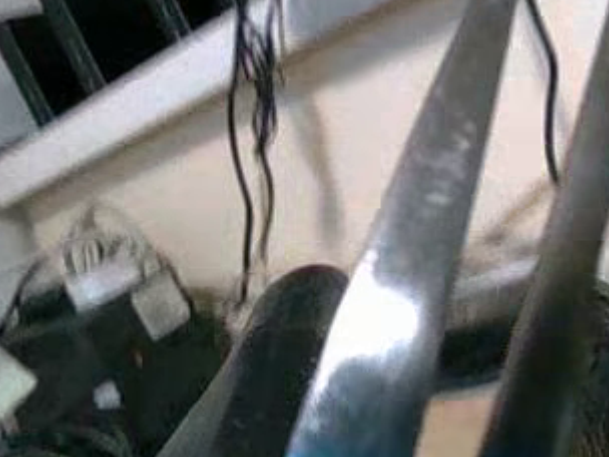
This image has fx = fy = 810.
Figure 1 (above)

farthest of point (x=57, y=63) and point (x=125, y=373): Point (x=57, y=63).
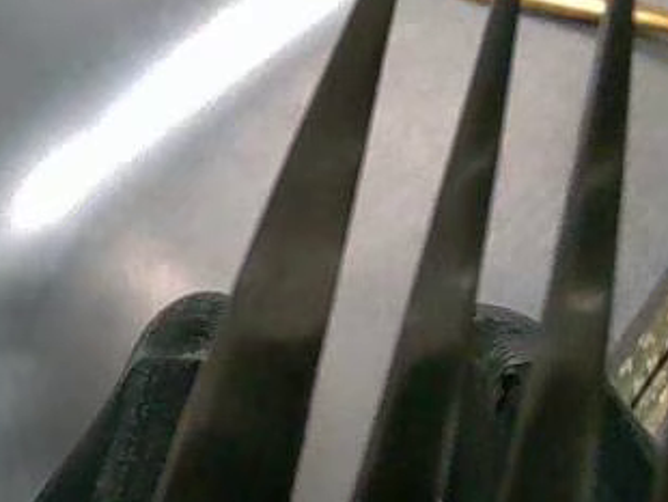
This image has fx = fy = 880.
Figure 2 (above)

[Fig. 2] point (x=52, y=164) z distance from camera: 0.27 m.
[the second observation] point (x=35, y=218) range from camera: 0.27 m.
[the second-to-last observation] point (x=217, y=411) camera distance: 0.07 m.
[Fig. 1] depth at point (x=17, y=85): 0.75 m.
